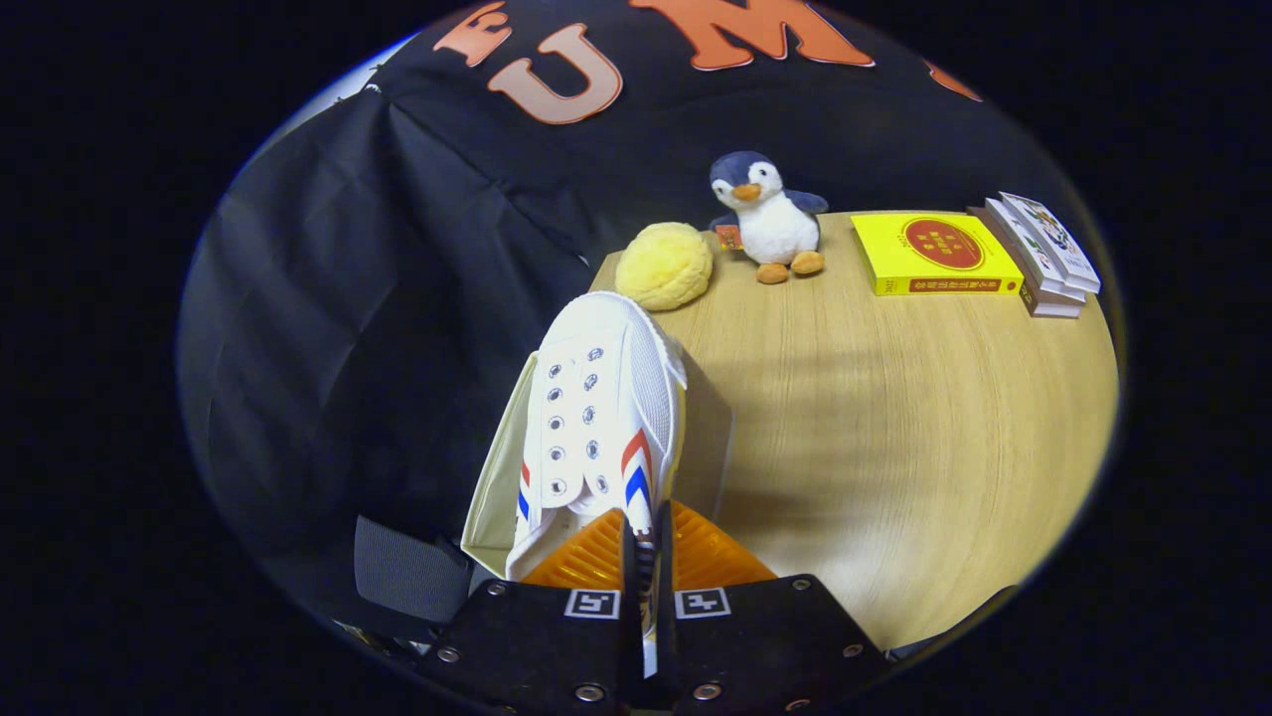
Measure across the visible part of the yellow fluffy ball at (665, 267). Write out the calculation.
Actual size ≈ 14.7 cm
Endpoints: (616, 267), (712, 267)
Apparent size = 712 - 616 = 96 px
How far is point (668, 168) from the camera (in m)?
0.609
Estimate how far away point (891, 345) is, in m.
0.315
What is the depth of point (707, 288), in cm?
52.8
